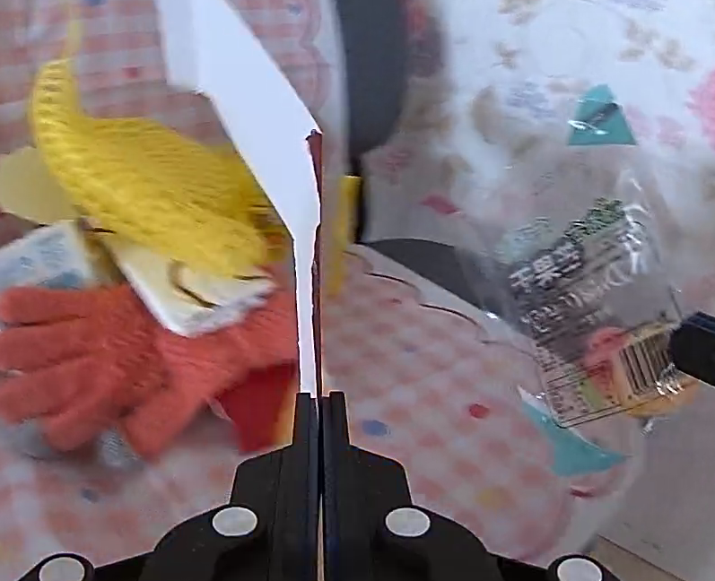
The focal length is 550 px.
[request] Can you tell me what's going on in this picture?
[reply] A black gripper holds a thin white piece above a patterned cloth, with a pile of household items on the left and a clear printed plastic wrapper on the right.
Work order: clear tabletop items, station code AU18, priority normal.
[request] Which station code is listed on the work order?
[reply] Station code AU18
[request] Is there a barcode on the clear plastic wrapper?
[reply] Yes, the clear wrapper has a barcode printed on it.
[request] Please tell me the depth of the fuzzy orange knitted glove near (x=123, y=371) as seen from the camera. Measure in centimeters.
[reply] 27.7 cm
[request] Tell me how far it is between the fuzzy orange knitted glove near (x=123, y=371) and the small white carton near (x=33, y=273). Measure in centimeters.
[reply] 7.2 cm
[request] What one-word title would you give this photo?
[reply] Gripper
